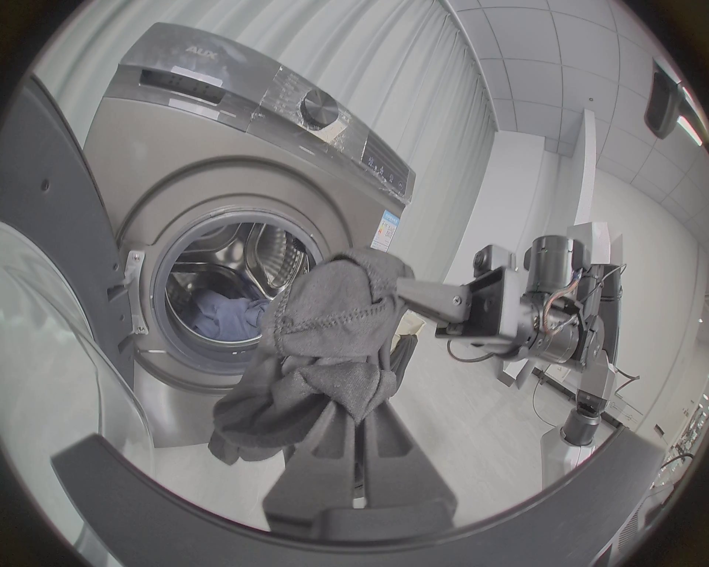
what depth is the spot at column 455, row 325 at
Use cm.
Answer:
14.9 cm
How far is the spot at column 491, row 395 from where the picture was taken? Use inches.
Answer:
44.9 in
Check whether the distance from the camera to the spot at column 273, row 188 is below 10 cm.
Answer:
no
